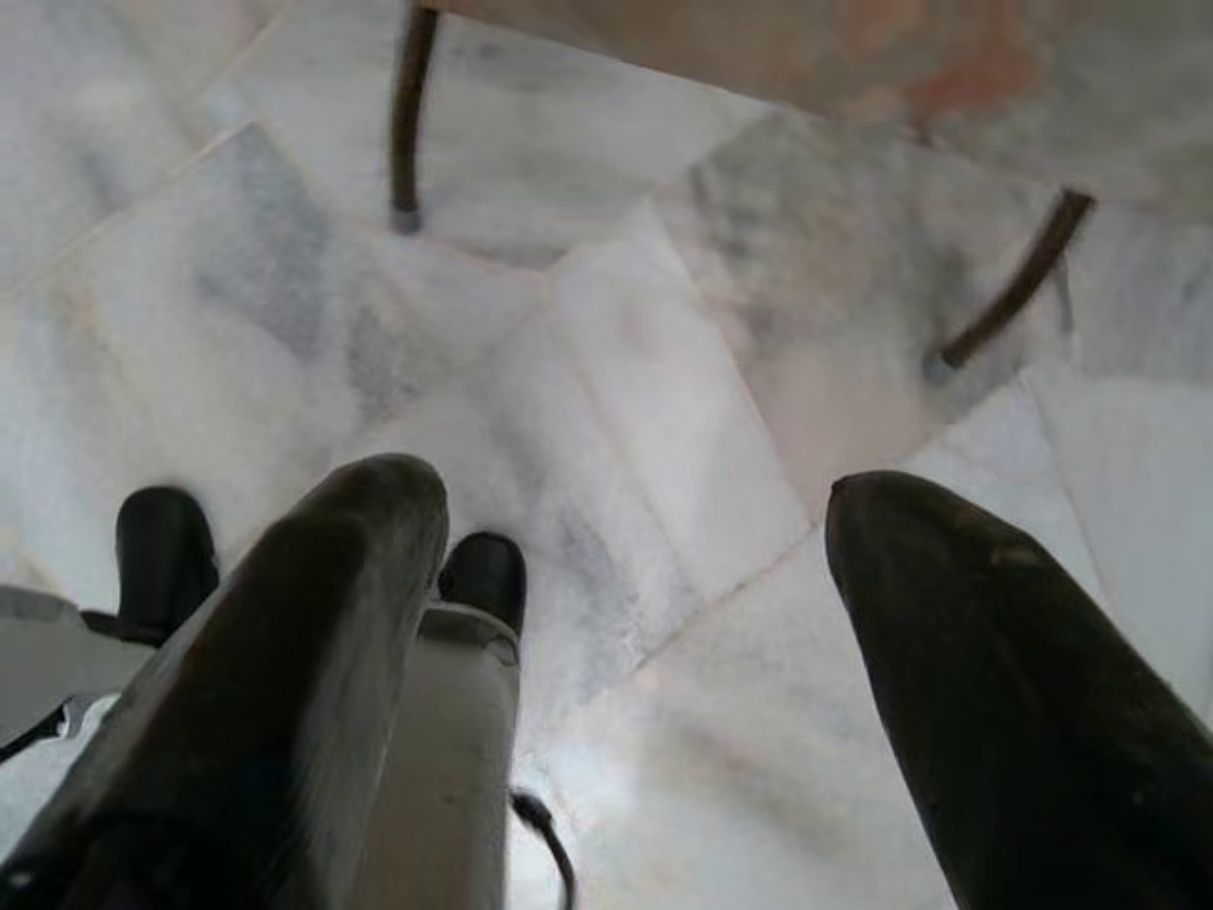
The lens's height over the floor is 63.5 cm.
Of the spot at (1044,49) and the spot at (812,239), the spot at (1044,49) is higher.
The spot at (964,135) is 26.6 cm above the floor.
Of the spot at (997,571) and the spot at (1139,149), the spot at (997,571) is higher.
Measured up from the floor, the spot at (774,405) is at 0.0 cm.
